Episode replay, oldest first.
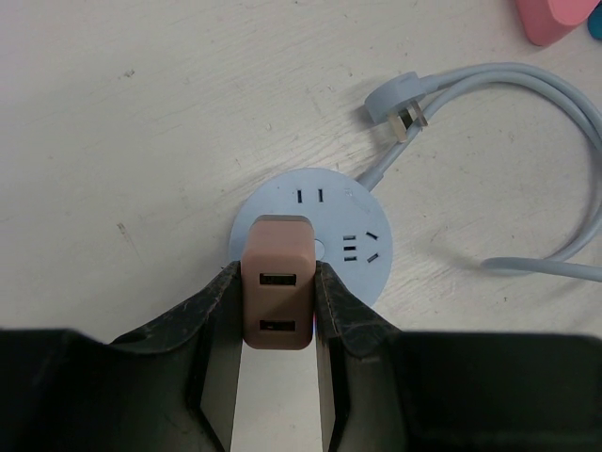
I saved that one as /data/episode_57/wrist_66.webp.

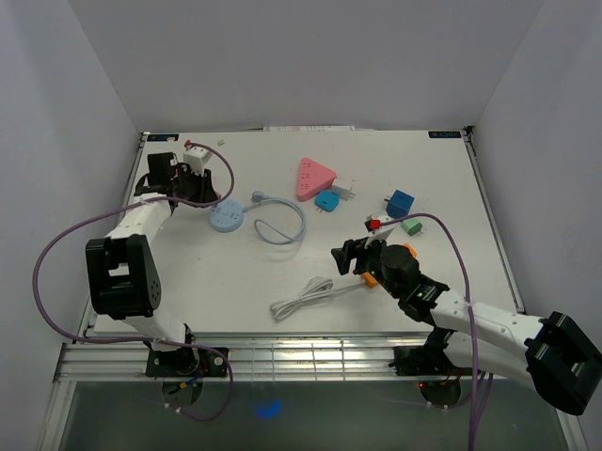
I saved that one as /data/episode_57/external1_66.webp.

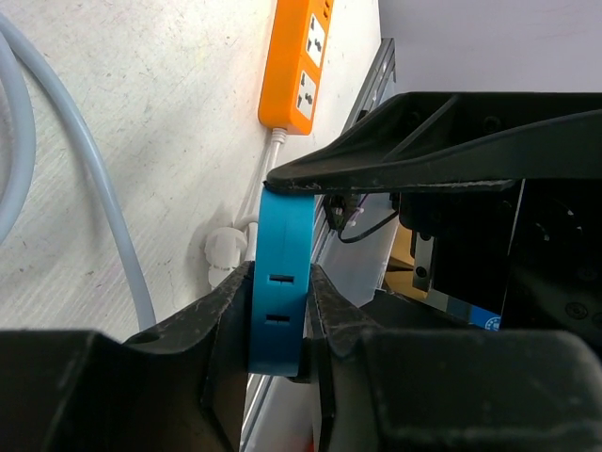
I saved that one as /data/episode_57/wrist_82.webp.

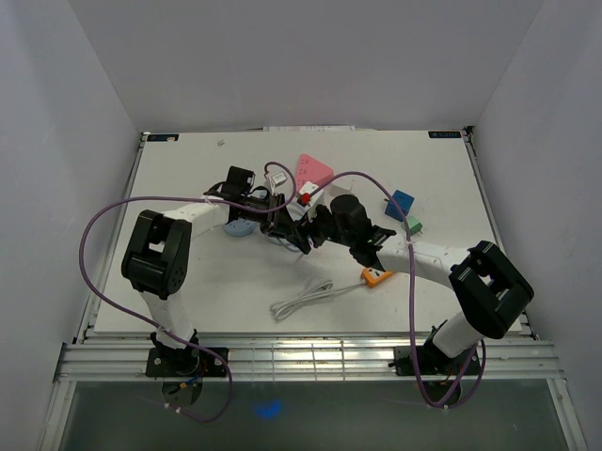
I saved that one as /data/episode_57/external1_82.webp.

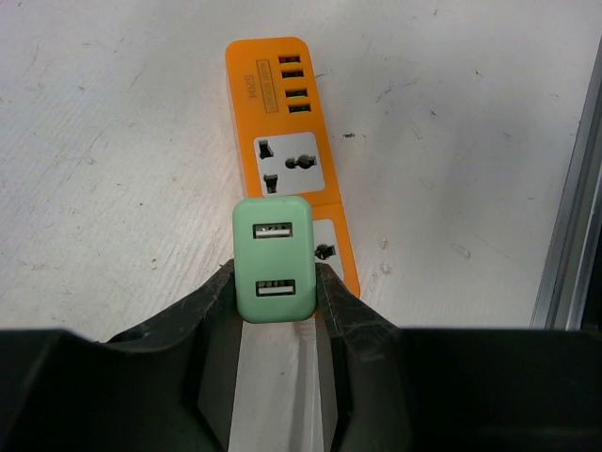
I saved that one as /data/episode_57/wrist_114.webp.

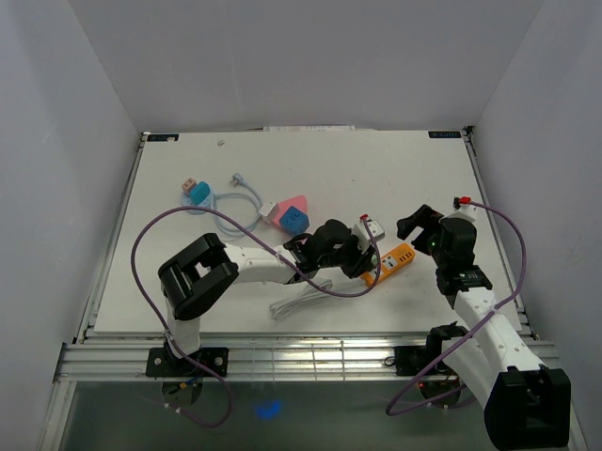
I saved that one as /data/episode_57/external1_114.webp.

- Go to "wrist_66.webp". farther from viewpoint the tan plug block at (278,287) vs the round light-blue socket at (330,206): The round light-blue socket
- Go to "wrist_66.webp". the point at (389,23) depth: 25.8 centimetres
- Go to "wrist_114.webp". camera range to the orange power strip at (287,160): 20.0 centimetres
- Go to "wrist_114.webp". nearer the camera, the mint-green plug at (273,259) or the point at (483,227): The mint-green plug at (273,259)
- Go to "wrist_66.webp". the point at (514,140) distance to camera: 26.9 centimetres
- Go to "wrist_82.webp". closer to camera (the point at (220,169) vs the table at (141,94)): The table at (141,94)
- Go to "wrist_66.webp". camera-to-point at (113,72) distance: 23.7 centimetres
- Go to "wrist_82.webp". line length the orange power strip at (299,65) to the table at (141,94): 14.9 centimetres
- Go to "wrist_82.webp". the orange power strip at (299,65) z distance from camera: 30.8 centimetres
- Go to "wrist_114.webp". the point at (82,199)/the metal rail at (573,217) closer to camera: The point at (82,199)
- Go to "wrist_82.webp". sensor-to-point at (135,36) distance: 19.5 centimetres
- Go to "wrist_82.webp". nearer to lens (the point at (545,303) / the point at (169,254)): The point at (545,303)
